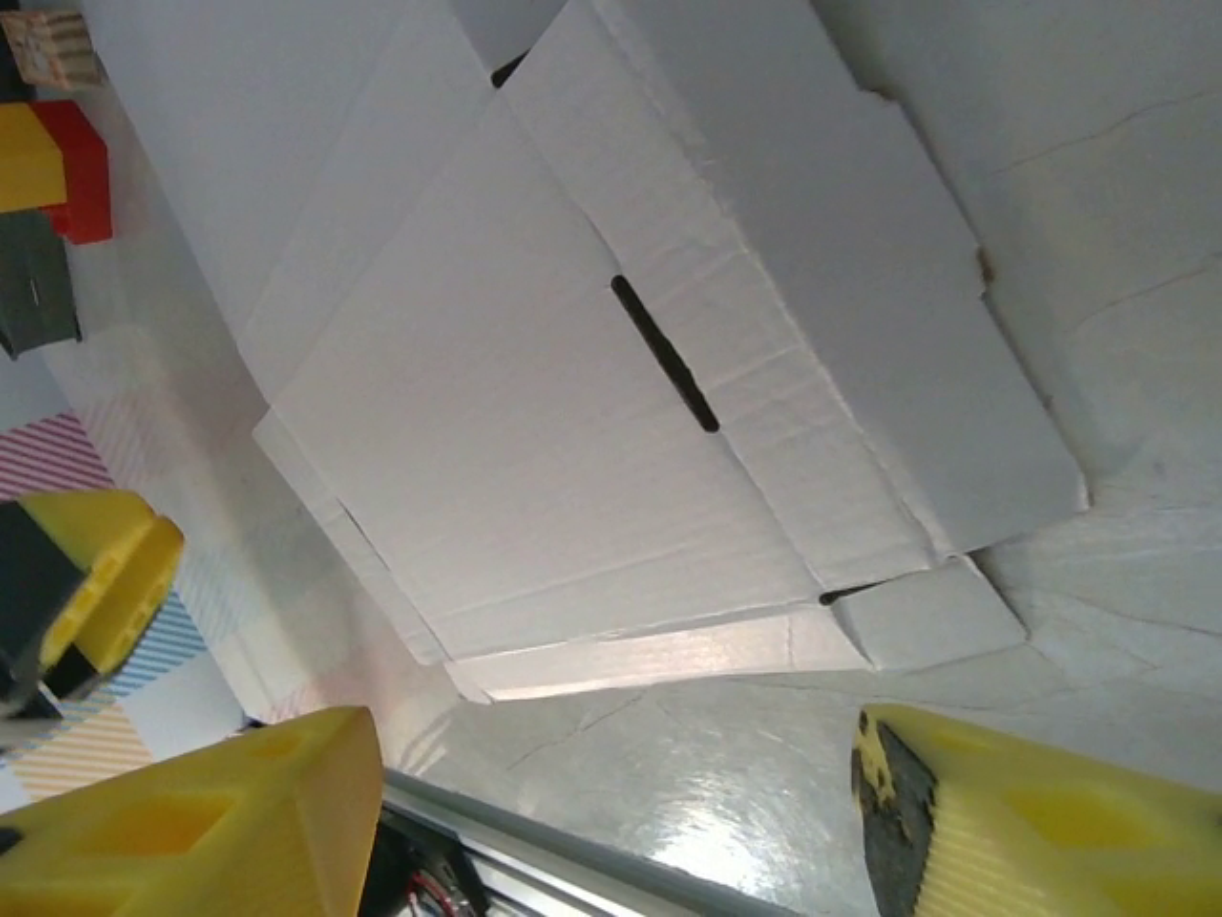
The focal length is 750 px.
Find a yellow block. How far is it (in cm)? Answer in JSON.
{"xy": [31, 161], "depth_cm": 33.9}
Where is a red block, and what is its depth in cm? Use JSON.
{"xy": [83, 218], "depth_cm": 38.0}
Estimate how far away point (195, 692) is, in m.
0.734
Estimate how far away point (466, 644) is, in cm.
30.3
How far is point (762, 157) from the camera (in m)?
0.146
